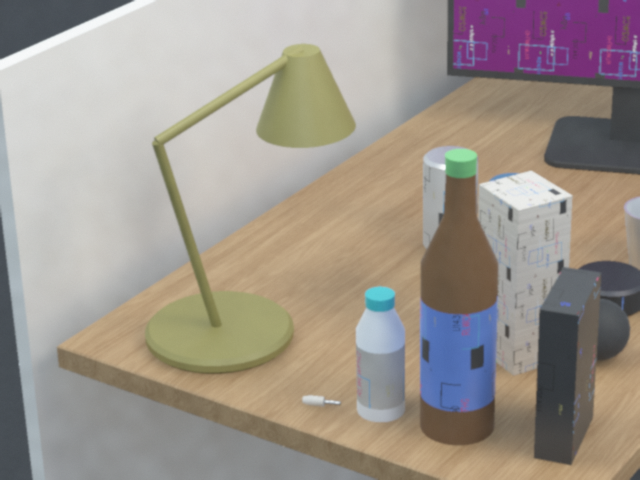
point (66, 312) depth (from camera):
1.96 m.
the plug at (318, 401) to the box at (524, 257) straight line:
0.26 m.
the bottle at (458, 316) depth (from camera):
1.64 m.
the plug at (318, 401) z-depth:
1.77 m.
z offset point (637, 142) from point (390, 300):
0.65 m.
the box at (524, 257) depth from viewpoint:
1.77 m.
